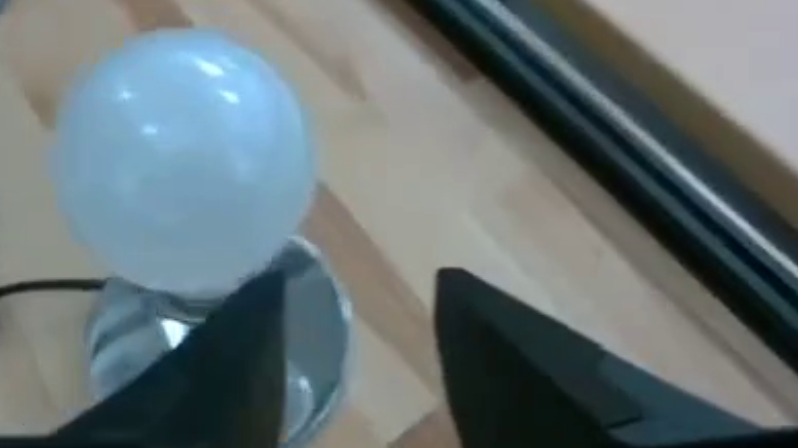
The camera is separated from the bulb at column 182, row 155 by 12.7 cm.
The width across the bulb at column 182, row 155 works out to 5.4 cm.
